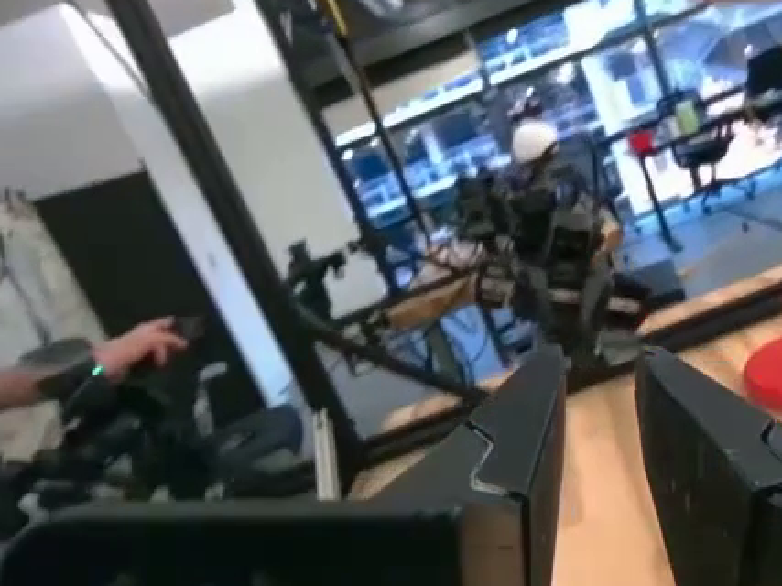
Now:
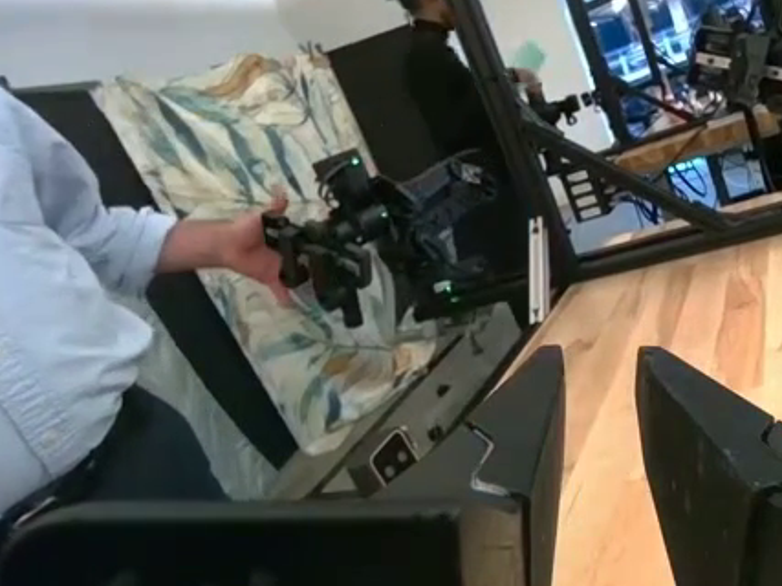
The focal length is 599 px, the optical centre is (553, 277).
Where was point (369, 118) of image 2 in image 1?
[89, 274]
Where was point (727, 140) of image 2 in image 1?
[491, 290]
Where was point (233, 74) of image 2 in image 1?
out of view
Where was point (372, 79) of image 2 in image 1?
[97, 229]
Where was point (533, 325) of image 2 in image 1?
hidden
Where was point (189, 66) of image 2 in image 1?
out of view
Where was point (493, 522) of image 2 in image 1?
on the gripper
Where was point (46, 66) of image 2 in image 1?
out of view
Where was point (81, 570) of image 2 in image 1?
on the gripper
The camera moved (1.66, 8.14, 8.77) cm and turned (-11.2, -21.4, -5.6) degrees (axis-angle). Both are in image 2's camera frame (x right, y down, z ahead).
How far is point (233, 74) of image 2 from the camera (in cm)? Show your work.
Same point in image 1: out of view, so can't triangulate
Depth ≈ 264.7 cm
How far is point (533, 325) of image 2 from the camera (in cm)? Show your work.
Same point in image 1: hidden, so can't triangulate
Depth ≈ 75.4 cm
